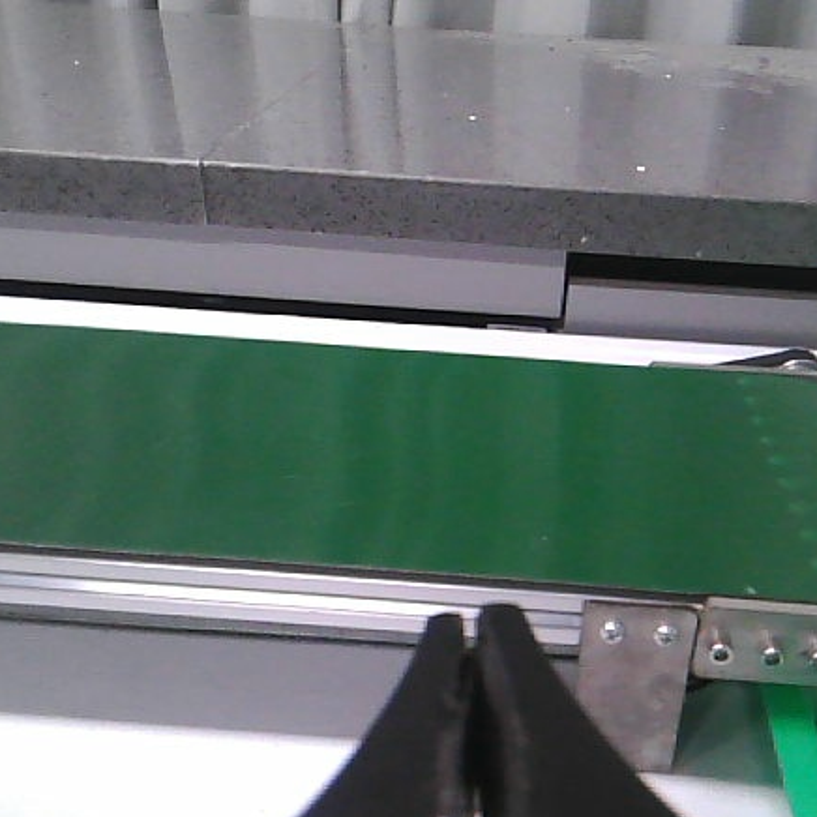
### Gripper aimed at the bolted metal bracket, within 5 cm? Return a boolean.
False

### The bolted metal bracket: still ahead of the fingertips after they advance 20 cm in the direction they face? Return a boolean.
False

